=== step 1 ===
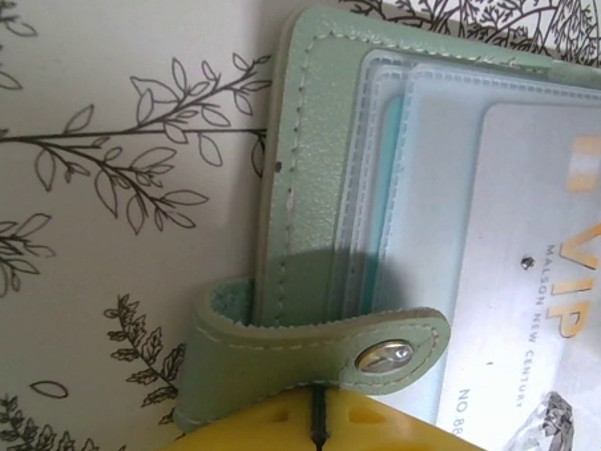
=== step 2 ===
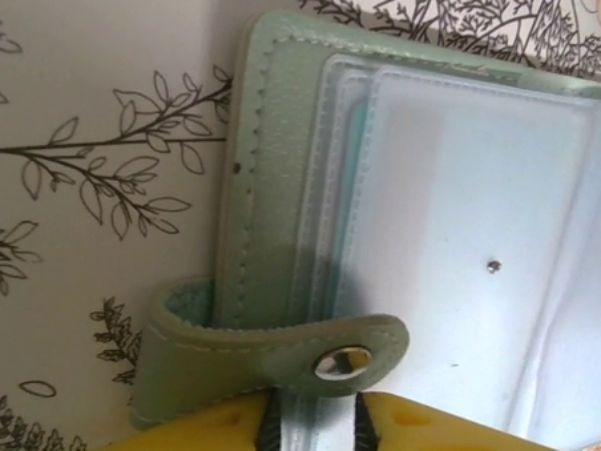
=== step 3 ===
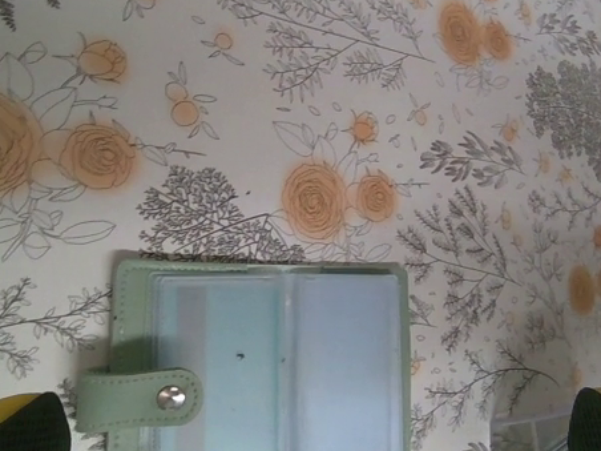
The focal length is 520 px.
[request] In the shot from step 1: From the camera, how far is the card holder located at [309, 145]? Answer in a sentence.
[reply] Looking through the camera, the card holder located at [309, 145] is about 0.077 meters away.
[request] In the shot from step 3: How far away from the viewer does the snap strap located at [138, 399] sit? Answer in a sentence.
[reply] Along the camera's viewing axis, the snap strap located at [138, 399] is 0.189 meters out.
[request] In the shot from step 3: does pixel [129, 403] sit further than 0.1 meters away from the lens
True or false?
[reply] true
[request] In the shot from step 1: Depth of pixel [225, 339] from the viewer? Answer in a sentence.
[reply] The picture puts pixel [225, 339] at a depth of 0.071 meters.
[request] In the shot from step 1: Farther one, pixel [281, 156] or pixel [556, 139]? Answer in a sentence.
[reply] From the camera's viewpoint, the farther of pixel [281, 156] and pixel [556, 139] is pixel [556, 139].
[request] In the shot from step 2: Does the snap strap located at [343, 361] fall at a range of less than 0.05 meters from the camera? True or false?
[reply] false
